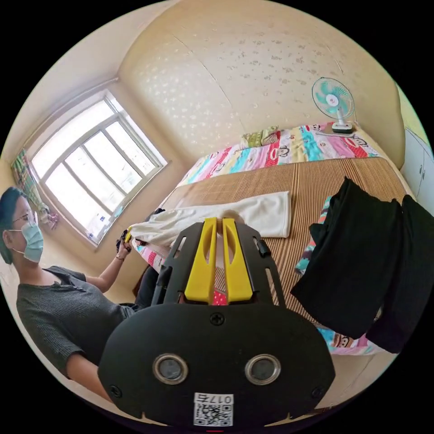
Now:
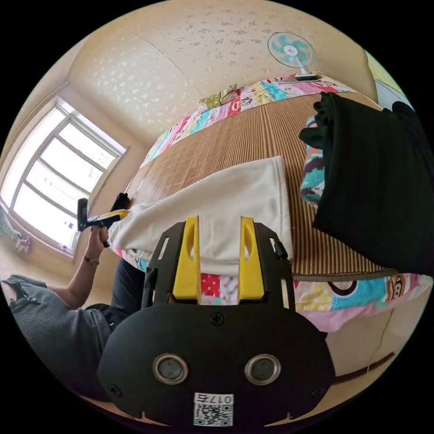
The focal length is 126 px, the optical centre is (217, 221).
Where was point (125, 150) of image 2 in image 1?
[167, 163]
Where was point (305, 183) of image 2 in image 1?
[298, 264]
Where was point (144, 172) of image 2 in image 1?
[183, 193]
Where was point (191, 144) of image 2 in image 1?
[230, 186]
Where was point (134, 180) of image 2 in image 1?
[171, 196]
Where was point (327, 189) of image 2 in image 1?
[301, 279]
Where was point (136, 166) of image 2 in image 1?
[174, 182]
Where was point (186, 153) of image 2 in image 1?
[225, 195]
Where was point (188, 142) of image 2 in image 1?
[228, 182]
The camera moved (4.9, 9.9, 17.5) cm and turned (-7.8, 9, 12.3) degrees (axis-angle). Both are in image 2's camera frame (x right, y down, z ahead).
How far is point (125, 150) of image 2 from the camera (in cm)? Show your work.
Same point in image 1: (167, 163)
Lens distortion: too large to triangulate
Depth ~ 153.5 cm
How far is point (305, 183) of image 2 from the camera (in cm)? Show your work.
Same point in image 1: (298, 264)
Lens distortion: too large to triangulate
Depth ~ 18.5 cm
